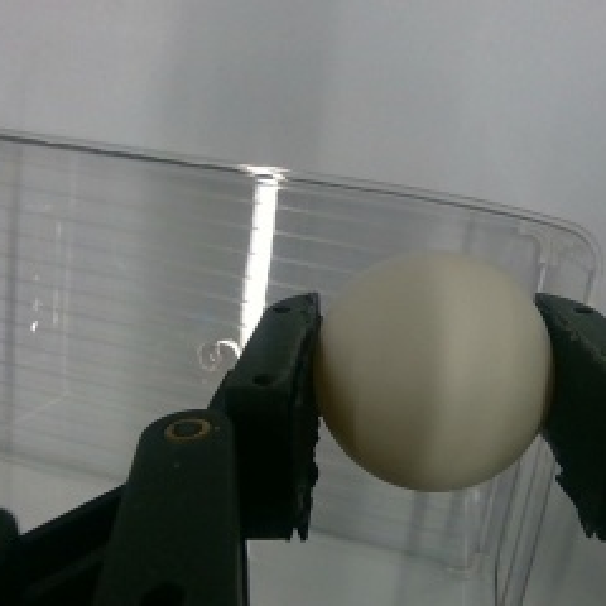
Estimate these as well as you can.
<question>Measure the width of the white ball from the image.</question>
<answer>approximately 0.04 m</answer>
<question>What's the depth to the white ball?</question>
<answer>approximately 0.08 m</answer>
